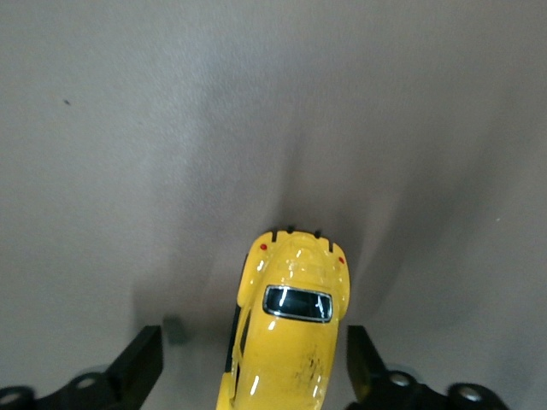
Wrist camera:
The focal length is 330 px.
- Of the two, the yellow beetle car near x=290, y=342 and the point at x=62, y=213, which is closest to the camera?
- the yellow beetle car near x=290, y=342
